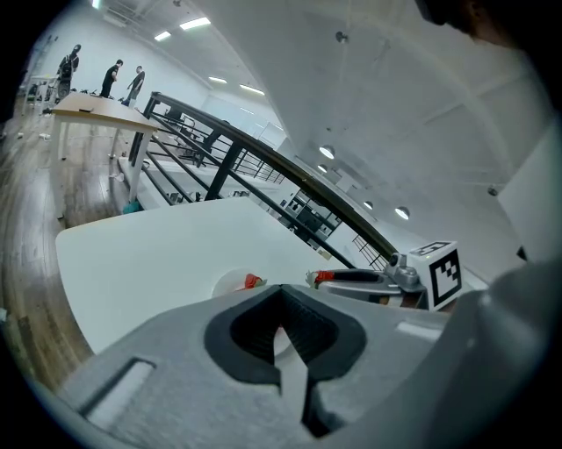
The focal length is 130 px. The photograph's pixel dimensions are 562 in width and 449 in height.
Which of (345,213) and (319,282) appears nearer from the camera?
(319,282)

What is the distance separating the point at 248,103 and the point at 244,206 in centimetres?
650.8

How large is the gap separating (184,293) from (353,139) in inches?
202.74

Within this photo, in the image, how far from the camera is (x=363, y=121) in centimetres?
272.2

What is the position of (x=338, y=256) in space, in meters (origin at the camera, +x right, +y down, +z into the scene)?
(0.321, 0.194, 0.681)

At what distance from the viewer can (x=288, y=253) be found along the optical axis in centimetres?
42.7

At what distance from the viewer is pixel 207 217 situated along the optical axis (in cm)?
31.4

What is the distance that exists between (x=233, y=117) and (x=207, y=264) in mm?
6796

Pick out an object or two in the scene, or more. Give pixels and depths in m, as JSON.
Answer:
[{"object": "railing", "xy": [263, 159], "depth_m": 0.659}]

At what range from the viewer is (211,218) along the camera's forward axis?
0.32 m

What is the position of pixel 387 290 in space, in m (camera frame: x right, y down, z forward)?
(0.121, 0.079, 0.115)

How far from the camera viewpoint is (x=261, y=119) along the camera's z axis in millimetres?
4732

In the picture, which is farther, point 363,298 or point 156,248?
point 156,248

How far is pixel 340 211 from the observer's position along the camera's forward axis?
0.62m

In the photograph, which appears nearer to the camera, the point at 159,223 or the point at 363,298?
the point at 363,298

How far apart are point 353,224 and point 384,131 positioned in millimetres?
3847

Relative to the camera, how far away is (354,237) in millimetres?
6950

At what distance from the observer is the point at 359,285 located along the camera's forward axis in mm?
137
